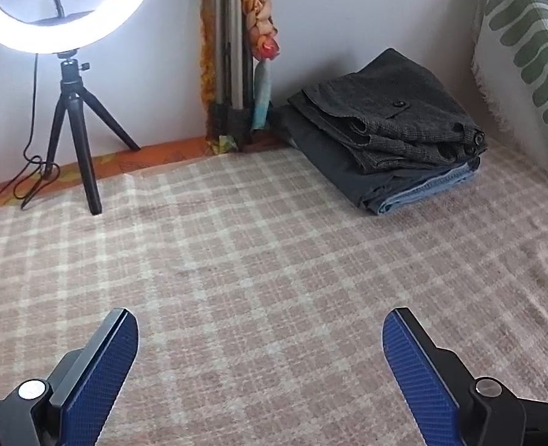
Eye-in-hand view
The actual distance between point (376, 370) and point (98, 193) is close to 38.4 centimeters.
From where the picture was taken, point (347, 440) is about 24.3 centimeters away.
Looking at point (151, 220) and point (426, 52), what sits nearer the lens is point (151, 220).
Relative to the camera, point (376, 370) sits at a depth of 29.1 centimeters.
The z-distance from the camera to point (98, 193) is 44.4 centimeters.
